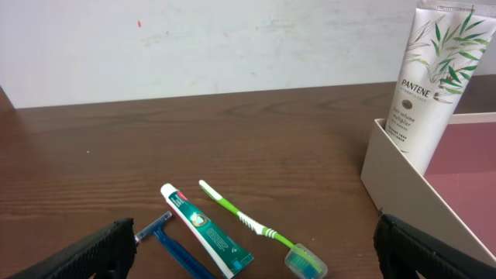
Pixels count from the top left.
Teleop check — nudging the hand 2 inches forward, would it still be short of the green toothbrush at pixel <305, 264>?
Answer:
Yes.
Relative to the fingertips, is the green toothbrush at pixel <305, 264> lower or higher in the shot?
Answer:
Lower.
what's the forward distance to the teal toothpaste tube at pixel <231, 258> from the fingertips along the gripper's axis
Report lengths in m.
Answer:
0.102
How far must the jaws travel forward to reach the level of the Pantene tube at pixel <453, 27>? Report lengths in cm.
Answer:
14.4
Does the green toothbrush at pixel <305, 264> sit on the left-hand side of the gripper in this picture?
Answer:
No.
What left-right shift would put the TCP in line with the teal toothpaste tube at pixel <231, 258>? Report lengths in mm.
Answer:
left: 17
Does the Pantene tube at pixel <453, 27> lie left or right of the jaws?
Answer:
right
